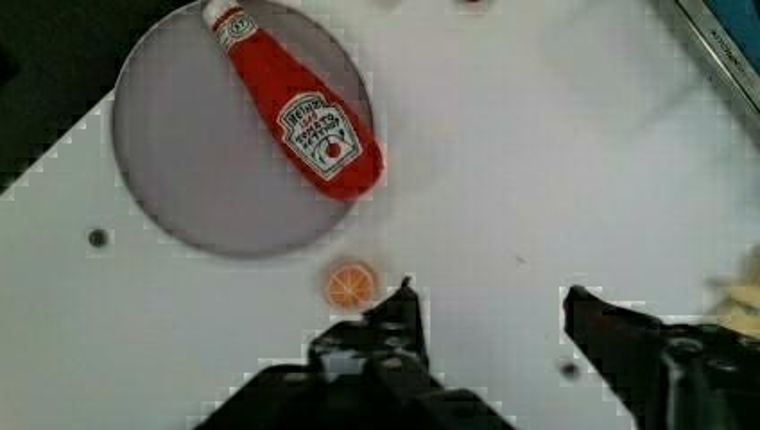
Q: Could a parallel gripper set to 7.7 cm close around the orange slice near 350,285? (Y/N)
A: Y.
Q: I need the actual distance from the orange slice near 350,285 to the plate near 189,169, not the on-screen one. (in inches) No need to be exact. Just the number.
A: 7
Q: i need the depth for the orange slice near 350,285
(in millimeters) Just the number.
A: 544
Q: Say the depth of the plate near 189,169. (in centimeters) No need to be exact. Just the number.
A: 52
